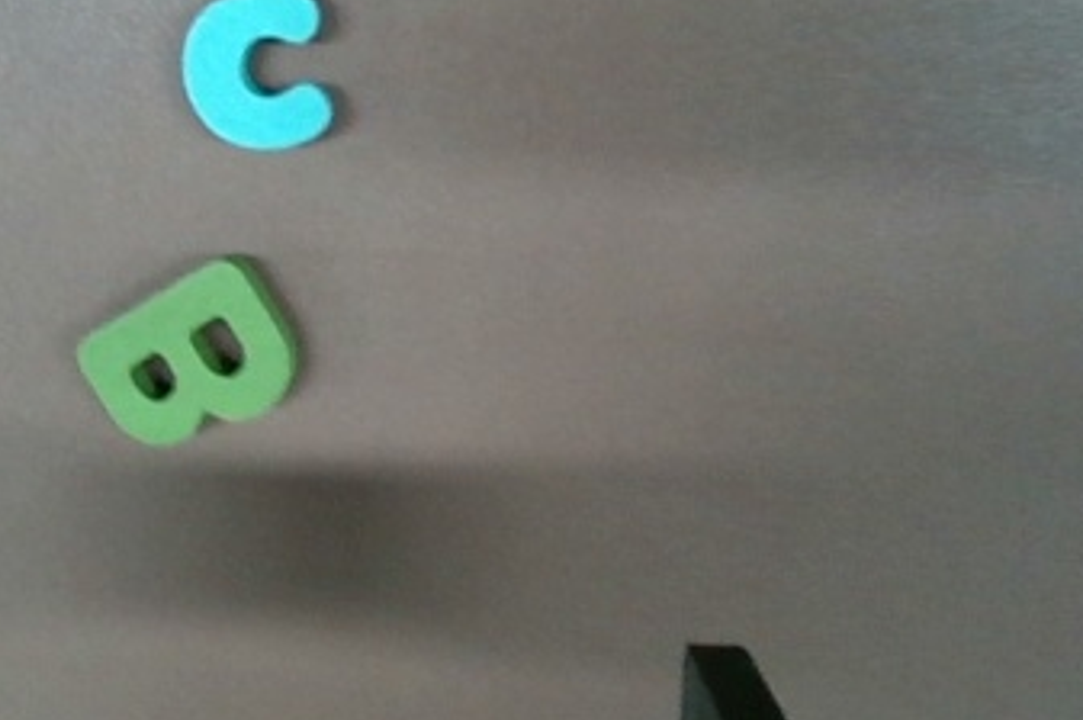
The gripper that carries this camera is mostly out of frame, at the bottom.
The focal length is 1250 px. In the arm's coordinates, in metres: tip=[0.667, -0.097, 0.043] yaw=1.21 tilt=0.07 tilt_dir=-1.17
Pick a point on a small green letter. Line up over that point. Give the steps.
Small green letter: pixel (204, 348)
Going straight down, the gripper lands at: (349, 561)
Gap right in the image ~ -0.022 m
Gap up in the image ~ 0.039 m
Image right, in the arm's axes = (cos(yaw), sin(yaw)) = (cos(1.21), sin(1.21)) = (0.353, 0.936)
Image up, in the arm's axes = (-sin(yaw), cos(yaw)) = (-0.936, 0.353)
Move = gap right * image right + gap up * image up = -0.022 * (0.353, 0.936) + 0.039 * (-0.936, 0.353) = (-0.044, -0.007) m
New position = tip + move = (0.667, -0.097) + (-0.044, -0.007) = (0.623, -0.104) m
Length of the move = sqrt((-0.044)**2 + (-0.007)**2) = 0.045 m
Lined up before moving (within 0.02 m)? 0.045 >= 0.02, so no
